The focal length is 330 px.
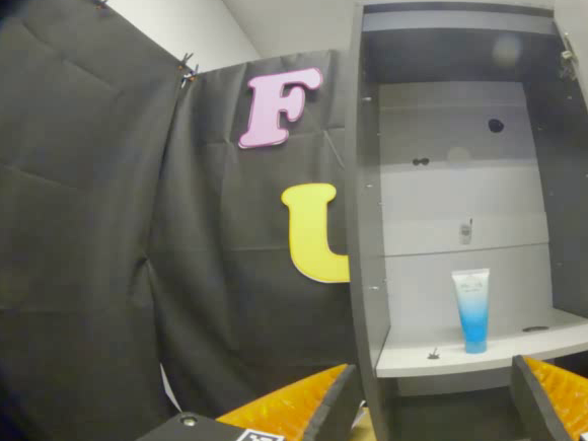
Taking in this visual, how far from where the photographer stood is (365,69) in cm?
50.7

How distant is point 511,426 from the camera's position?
38.3cm

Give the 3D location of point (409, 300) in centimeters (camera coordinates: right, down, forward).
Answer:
(23.9, 20.1, 65.4)

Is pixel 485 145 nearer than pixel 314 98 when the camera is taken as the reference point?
Yes

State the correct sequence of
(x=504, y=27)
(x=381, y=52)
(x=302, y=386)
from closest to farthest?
1. (x=302, y=386)
2. (x=504, y=27)
3. (x=381, y=52)

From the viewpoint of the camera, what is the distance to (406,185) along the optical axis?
2.296 ft

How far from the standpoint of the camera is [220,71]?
1.258m

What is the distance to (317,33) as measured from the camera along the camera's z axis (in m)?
2.383

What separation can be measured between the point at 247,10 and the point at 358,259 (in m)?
2.654

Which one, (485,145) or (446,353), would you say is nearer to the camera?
(446,353)

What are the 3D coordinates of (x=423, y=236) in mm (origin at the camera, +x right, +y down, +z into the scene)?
(279, 42, 665)

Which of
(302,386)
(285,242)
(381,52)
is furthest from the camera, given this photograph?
(285,242)

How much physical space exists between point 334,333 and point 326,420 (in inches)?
35.10

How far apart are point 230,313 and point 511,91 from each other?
1.116 metres

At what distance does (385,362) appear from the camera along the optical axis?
0.415 meters

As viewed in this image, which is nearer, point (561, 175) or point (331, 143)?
point (561, 175)

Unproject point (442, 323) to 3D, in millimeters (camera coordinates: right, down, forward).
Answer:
(302, 261, 616)

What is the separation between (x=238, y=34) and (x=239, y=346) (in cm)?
253.7

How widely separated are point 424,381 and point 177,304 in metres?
0.813

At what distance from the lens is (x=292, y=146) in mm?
1073

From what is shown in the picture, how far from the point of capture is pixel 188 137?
117.5 cm

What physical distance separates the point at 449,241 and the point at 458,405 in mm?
427

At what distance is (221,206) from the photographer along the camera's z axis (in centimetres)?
109.5
